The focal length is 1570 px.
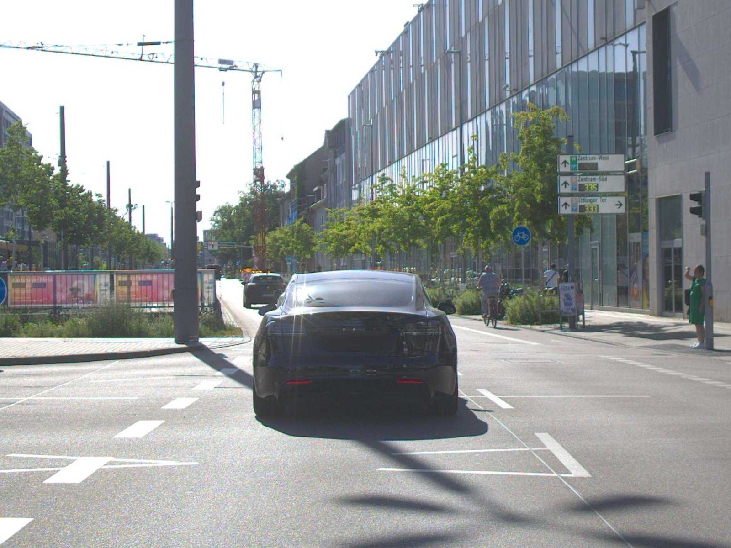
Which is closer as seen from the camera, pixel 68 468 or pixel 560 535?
pixel 560 535

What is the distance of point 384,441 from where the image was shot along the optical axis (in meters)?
13.1

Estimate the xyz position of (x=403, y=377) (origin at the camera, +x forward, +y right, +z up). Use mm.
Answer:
(13848, 336, -909)

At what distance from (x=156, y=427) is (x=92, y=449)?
170 centimetres

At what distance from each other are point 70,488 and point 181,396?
797cm

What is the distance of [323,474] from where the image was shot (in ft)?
36.1

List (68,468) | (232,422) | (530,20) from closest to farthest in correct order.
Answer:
(68,468), (232,422), (530,20)

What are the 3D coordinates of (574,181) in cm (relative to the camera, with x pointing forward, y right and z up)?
(4215, 561, 248)

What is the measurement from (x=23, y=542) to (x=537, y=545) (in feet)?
9.04

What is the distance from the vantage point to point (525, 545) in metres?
8.33

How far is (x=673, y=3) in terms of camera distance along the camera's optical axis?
1832 inches

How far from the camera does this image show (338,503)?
9.65 m

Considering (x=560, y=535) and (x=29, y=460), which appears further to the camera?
(x=29, y=460)

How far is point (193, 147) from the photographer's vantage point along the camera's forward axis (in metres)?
30.6

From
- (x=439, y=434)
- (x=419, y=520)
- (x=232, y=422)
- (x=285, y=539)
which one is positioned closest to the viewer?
(x=285, y=539)

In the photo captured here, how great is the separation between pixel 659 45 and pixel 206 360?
87.1 ft

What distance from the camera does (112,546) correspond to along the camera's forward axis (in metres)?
8.35

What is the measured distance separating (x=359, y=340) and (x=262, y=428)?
4.11 feet

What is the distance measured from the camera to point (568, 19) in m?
61.3

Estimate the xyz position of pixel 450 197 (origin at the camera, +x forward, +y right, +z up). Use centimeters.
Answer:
(6697, 362, 322)

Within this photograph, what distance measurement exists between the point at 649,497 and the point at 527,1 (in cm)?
6112

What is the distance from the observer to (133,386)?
19893 millimetres

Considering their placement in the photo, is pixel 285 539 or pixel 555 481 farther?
pixel 555 481
